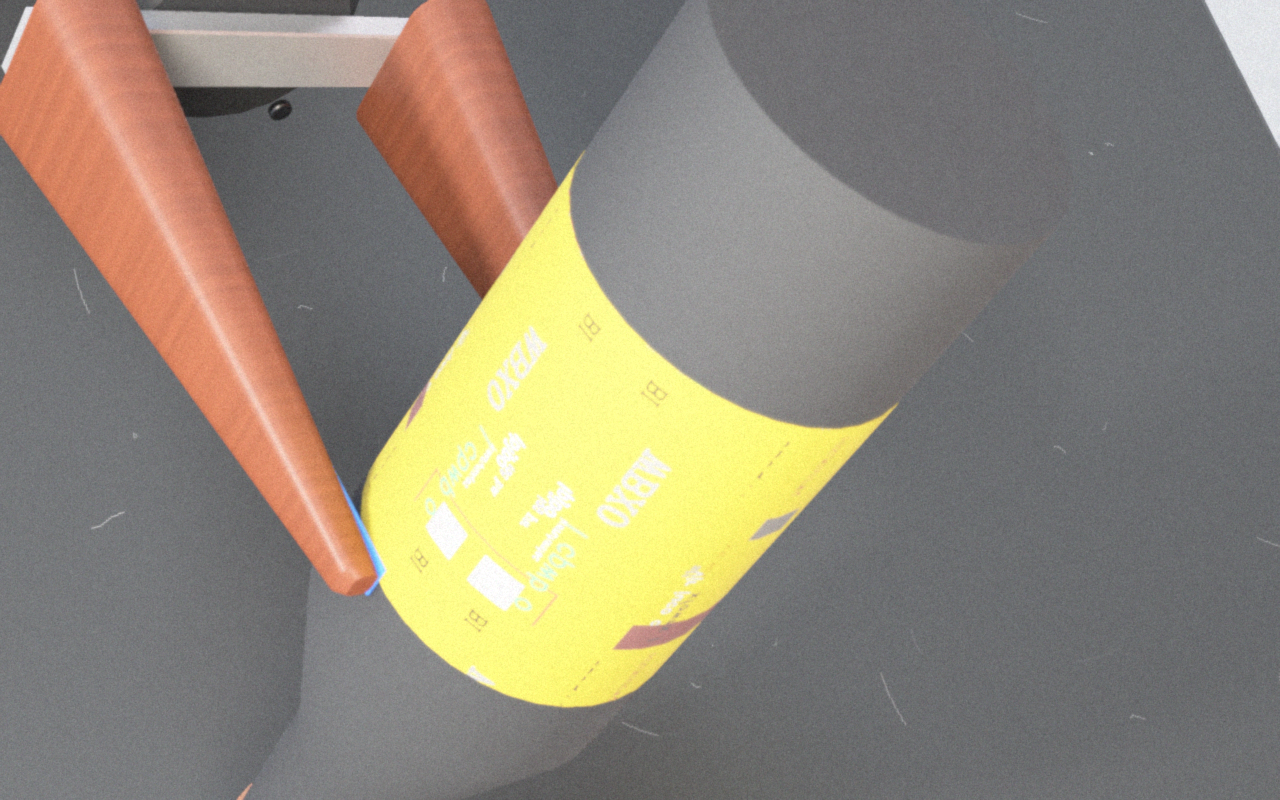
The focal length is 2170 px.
Input: Need the camera-distance difference: the spot at pixel 358,701 minus the spot at pixel 779,313.
Output: 7.2 cm
Input: Estimate how far from the lens the spot at pixel 845,269 is.
Output: 28.4 cm
Input: which is nearer, the spot at pixel 1149,89 or the spot at pixel 247,790
Output: the spot at pixel 247,790
Input: distance camera the spot at pixel 762,91
Output: 28.0 cm
Input: Now find how far the spot at pixel 247,790 is from the spot at pixel 845,269.
Output: 20.6 cm
